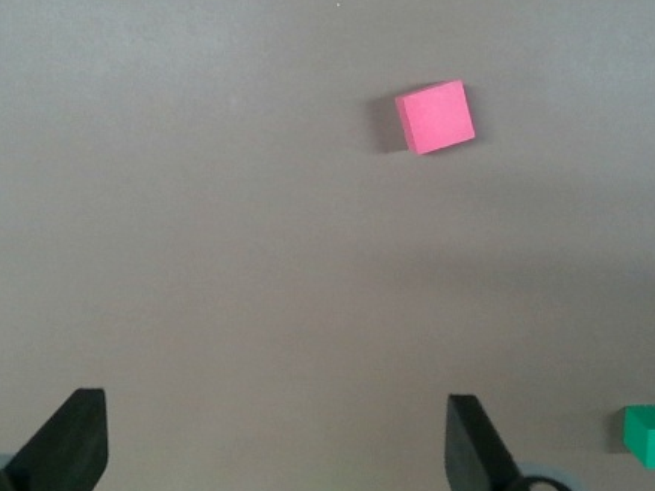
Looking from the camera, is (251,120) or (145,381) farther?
(145,381)

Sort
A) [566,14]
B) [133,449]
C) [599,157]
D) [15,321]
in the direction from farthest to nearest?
[133,449], [15,321], [599,157], [566,14]

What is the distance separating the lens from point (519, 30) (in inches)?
23.63

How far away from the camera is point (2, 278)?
66.9 cm

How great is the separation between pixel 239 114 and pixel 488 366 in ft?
1.351

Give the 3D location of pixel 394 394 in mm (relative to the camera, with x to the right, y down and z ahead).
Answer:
(80, 178, 707)

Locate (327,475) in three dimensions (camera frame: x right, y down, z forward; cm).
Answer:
(-0.1, 28.4, 73.5)

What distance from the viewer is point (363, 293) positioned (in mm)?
675

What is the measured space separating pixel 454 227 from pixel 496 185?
65mm

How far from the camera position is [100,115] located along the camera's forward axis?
24.47 inches

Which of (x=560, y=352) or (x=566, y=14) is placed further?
(x=560, y=352)

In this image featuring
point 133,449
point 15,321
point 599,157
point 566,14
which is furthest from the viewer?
point 133,449

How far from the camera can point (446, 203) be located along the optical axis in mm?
648

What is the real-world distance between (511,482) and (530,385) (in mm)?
633

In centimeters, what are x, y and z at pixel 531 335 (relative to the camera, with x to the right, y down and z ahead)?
(23.8, 10.4, 68.8)

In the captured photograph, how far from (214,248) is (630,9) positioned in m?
0.517

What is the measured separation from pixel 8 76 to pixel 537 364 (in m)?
0.686

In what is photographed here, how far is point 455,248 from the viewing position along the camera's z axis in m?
0.661

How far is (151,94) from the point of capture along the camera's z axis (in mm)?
616

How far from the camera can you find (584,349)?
0.693 metres

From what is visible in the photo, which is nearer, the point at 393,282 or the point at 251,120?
the point at 251,120

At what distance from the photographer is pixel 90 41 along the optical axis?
1.972ft

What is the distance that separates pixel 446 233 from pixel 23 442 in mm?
580
